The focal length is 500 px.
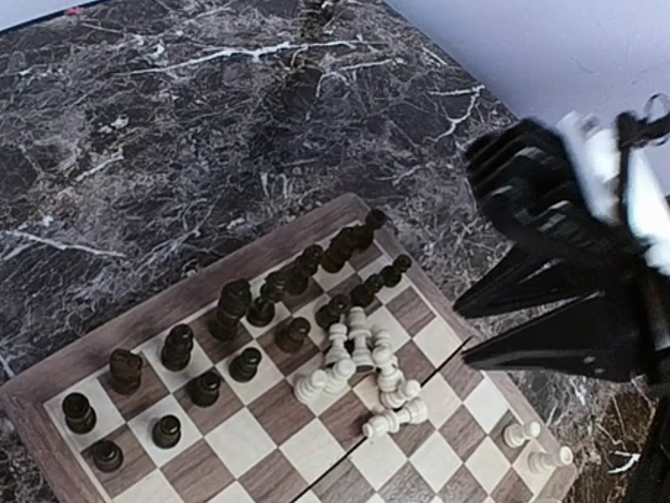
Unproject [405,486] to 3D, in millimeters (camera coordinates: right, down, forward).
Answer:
(44, 141, 279)

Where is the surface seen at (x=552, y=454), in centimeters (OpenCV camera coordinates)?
(15.7, 14.1, 31.6)

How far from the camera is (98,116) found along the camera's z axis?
0.368 metres

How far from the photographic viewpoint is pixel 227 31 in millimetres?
488

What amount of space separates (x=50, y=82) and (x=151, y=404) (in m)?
0.296

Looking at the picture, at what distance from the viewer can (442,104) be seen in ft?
1.841

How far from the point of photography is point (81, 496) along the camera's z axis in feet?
0.686

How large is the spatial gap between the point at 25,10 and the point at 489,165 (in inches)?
19.64

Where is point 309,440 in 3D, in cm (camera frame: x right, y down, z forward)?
(-1.4, 10.8, 27.4)

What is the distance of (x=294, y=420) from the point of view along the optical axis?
277 mm

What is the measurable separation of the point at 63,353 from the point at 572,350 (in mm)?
252

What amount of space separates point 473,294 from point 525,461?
17.5cm

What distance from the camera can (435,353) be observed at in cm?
33.9

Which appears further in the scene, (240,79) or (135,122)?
(240,79)

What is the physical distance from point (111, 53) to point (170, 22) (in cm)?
8.2

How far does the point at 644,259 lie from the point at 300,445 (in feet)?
0.686

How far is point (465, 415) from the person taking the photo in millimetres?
322

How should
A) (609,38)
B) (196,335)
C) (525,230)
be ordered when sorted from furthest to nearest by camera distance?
(609,38) > (196,335) > (525,230)

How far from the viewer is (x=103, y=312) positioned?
29.1 cm

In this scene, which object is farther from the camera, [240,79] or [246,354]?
[240,79]

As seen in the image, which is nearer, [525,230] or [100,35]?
[525,230]

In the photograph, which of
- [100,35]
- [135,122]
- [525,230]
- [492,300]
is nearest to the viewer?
[525,230]

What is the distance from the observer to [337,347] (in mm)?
299
